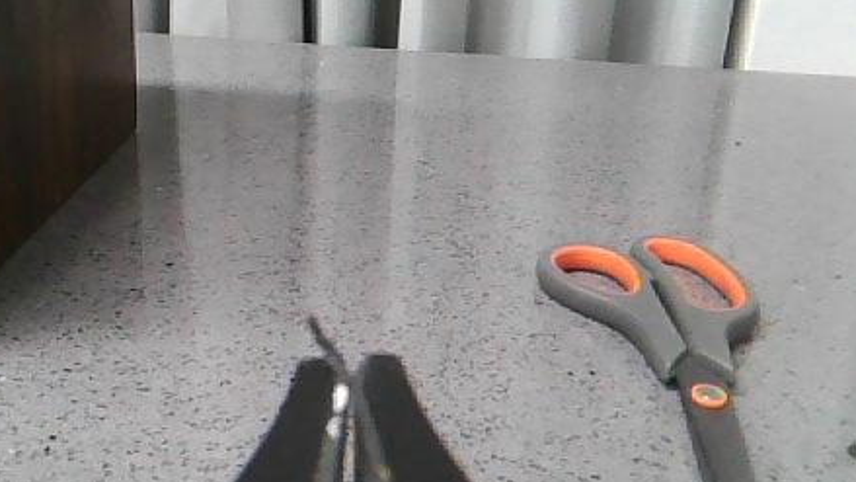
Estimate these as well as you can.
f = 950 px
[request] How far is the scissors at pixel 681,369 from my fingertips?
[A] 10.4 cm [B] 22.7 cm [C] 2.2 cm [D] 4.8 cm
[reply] B
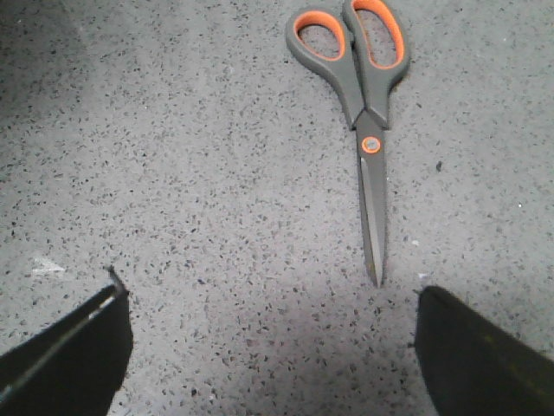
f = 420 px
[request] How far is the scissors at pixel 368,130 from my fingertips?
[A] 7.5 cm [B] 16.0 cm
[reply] B
